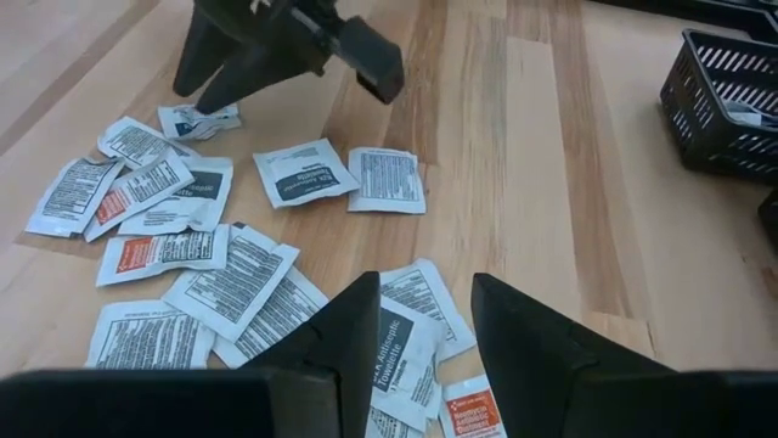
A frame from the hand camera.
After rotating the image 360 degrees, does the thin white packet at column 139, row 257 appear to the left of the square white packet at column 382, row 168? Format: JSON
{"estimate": "yes"}
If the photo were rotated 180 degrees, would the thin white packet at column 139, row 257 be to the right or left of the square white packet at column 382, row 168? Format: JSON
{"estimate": "right"}
